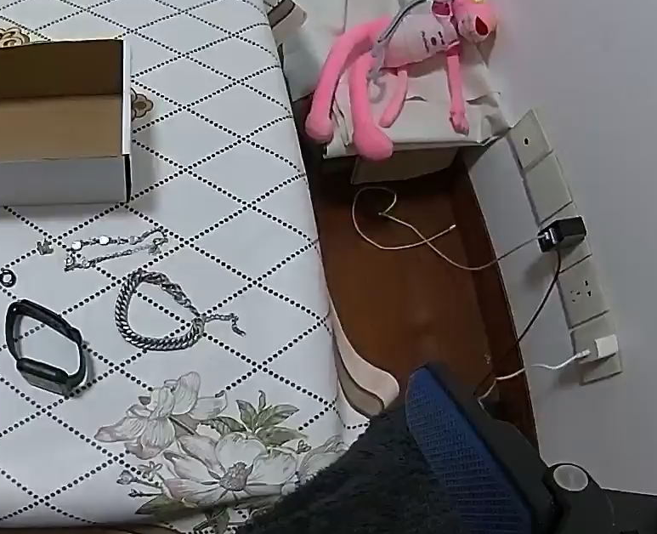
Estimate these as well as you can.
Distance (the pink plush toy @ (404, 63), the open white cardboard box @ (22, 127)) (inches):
27.5
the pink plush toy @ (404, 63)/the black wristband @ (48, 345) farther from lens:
pink plush toy
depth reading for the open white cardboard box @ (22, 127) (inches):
15.4
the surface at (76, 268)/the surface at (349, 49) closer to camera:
surface at (76, 268)
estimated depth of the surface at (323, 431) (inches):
15.3
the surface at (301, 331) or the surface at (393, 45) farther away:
surface at (393, 45)
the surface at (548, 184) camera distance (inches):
32.0
